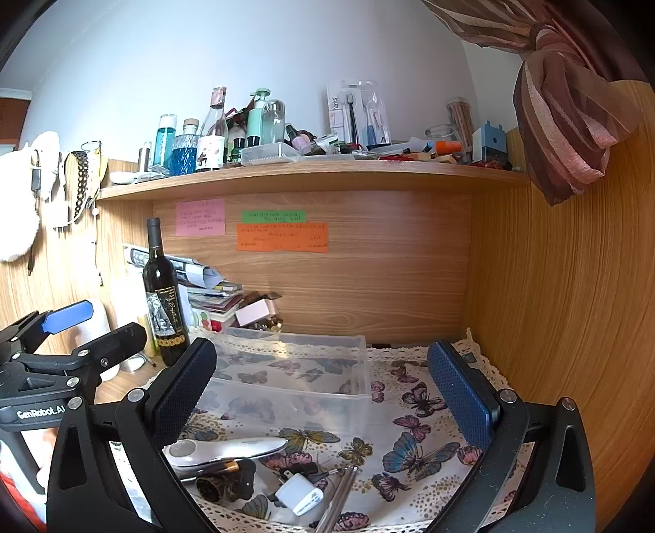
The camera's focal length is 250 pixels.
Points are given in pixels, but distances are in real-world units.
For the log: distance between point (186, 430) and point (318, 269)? 15.8 in.
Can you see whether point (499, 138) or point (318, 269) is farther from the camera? Point (318, 269).
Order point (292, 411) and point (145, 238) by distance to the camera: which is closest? Point (292, 411).
